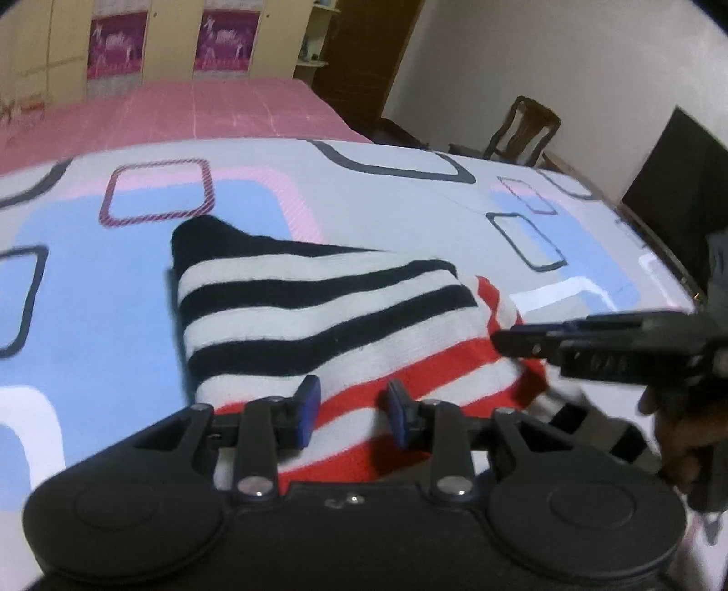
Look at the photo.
What is the depth value of pixel x=338, y=152 (cm)? Number only. 39.6
How far back from the lens is pixel x=622, y=272 (cm)? Number only. 46.3
Camera distance of pixel x=105, y=439 (cm)? Number only. 12.1
Please compare pixel x=504, y=352 and pixel x=480, y=142 and say which is nearer to the camera. pixel x=504, y=352
